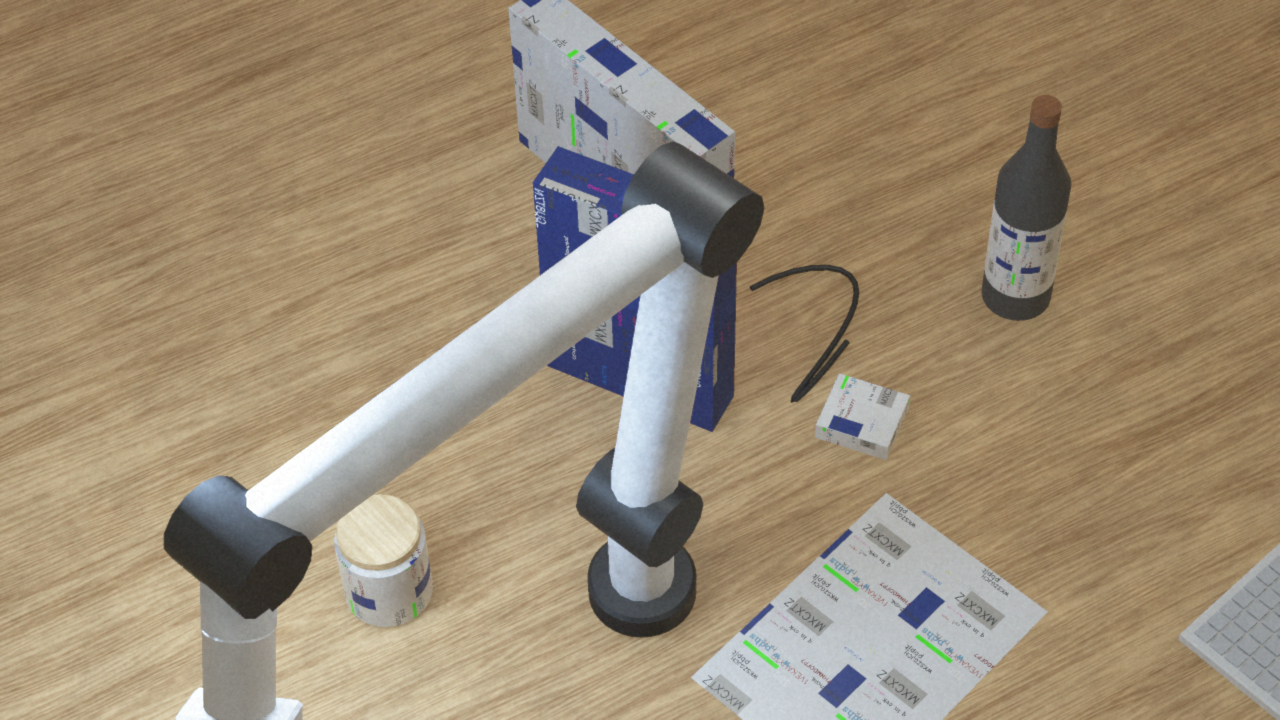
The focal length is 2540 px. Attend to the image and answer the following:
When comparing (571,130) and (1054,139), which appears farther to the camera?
(571,130)

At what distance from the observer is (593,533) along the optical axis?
8.528 feet

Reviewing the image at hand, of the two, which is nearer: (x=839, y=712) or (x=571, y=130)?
(x=839, y=712)

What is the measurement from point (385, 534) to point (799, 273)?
23.69 inches

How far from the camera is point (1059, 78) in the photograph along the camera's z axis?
2.969 m

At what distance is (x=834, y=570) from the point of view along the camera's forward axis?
2.567m

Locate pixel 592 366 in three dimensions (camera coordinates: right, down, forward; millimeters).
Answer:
(-50, 7, 2686)

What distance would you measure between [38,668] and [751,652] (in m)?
0.706

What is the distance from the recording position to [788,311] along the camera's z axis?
2768mm

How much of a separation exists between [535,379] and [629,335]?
0.156 metres

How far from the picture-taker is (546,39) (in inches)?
107.23

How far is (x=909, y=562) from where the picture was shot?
2572mm

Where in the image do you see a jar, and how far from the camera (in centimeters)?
[384, 561], 244.4 centimeters

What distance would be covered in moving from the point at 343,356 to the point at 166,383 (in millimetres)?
191

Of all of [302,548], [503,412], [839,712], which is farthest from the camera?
[503,412]

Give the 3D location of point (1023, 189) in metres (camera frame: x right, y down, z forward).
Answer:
(0.392, -0.174, 2.599)

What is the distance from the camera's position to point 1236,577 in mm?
2555

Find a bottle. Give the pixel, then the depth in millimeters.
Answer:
[1028, 220], 2621 millimeters

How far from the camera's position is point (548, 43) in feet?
8.942
